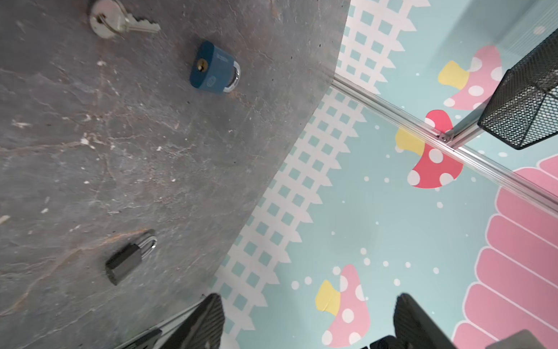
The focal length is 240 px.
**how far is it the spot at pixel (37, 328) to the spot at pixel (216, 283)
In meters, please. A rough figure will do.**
0.50m

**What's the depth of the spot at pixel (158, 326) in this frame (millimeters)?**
461mm

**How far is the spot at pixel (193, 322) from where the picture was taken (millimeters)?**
79mm

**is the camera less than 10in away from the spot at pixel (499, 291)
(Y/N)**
N

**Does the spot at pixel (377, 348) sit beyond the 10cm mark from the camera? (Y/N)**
Y

